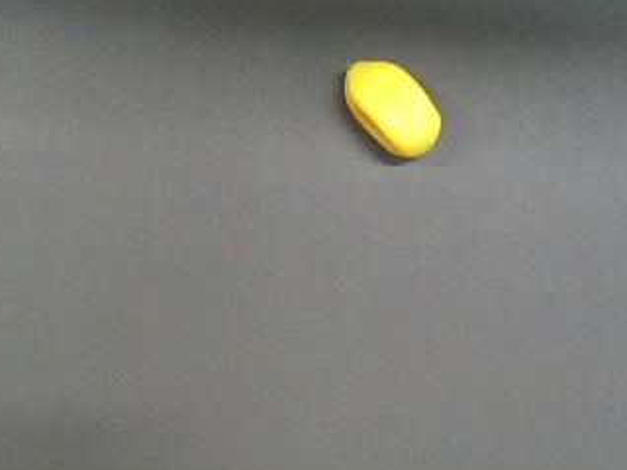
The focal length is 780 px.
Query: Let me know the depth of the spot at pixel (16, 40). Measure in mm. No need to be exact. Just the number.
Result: 556
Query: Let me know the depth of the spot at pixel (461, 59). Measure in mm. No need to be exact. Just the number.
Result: 587
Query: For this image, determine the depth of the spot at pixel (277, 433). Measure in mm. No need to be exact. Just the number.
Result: 596
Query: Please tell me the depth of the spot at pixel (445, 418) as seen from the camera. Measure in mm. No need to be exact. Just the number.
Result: 607
